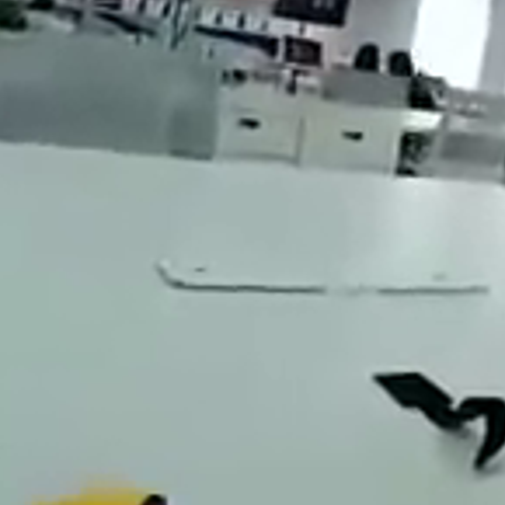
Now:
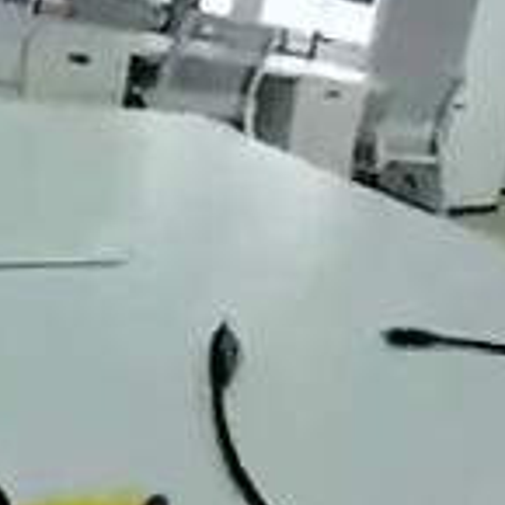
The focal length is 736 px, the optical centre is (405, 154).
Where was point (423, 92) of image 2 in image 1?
out of view
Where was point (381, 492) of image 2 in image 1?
out of view
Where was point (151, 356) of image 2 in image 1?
out of view
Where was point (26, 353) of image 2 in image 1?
[451, 341]
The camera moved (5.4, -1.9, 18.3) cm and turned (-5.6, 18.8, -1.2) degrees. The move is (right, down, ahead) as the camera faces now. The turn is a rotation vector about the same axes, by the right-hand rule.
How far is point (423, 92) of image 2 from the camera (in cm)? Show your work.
Match in image 1: out of view, so can't triangulate
Depth ≈ 378.8 cm
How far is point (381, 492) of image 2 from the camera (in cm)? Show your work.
Match in image 1: out of view, so can't triangulate
Depth ≈ 30.2 cm
